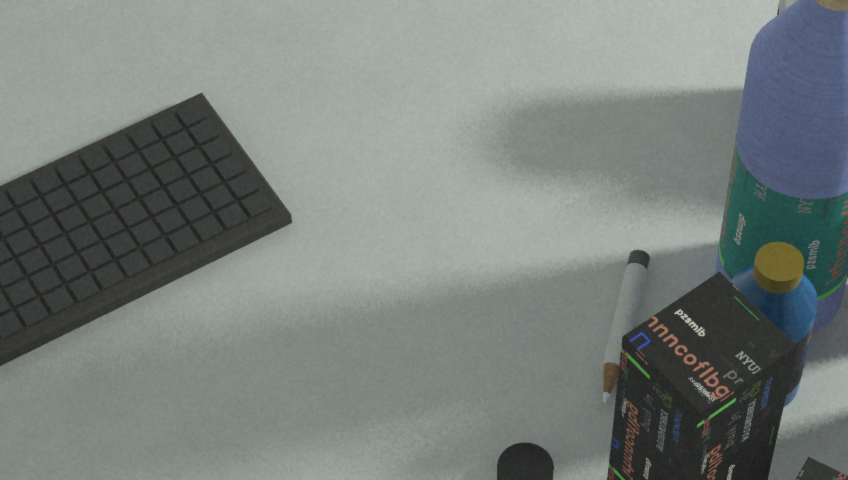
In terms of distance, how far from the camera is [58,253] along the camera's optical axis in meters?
1.555

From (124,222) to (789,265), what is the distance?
0.465 meters

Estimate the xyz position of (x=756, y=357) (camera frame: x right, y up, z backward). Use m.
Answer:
(0.184, -0.065, -1.264)

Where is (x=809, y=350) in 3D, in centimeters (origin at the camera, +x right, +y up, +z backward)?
(25.7, -7.4, -152.3)

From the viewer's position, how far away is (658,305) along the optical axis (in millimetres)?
1545

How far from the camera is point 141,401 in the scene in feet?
4.934

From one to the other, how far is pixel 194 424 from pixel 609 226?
1.054 ft

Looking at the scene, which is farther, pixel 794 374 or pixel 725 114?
pixel 725 114

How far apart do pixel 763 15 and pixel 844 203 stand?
319 mm

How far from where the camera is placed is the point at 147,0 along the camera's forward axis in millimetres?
1715

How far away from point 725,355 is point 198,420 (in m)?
0.394

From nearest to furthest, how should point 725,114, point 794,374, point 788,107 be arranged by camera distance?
point 788,107, point 794,374, point 725,114

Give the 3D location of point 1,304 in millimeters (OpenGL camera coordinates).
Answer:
(-283, -43, -1530)

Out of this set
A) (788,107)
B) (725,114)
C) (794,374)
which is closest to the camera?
(788,107)

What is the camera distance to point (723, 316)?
1.280 m

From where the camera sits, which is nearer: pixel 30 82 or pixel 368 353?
pixel 368 353

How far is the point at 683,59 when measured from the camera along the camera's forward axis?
1.675 metres

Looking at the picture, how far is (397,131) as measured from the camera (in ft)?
5.372

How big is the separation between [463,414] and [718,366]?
0.276m

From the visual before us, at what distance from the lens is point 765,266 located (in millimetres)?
1402

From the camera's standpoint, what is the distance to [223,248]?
5.130ft

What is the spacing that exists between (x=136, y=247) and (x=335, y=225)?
0.139 meters
